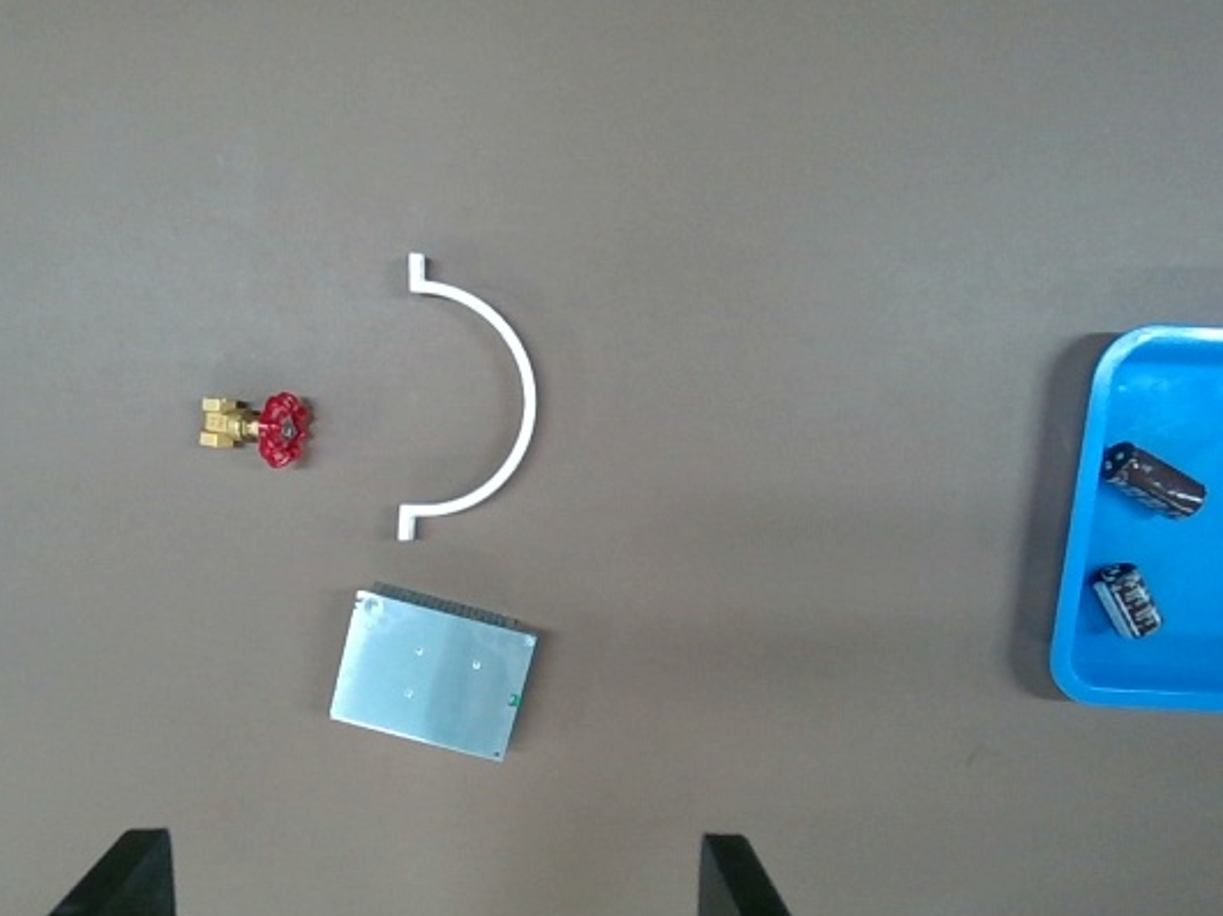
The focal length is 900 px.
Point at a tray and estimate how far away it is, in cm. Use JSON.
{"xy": [1159, 379], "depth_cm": 61.7}
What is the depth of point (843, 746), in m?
0.673
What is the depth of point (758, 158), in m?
0.605
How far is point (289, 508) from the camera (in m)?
0.661
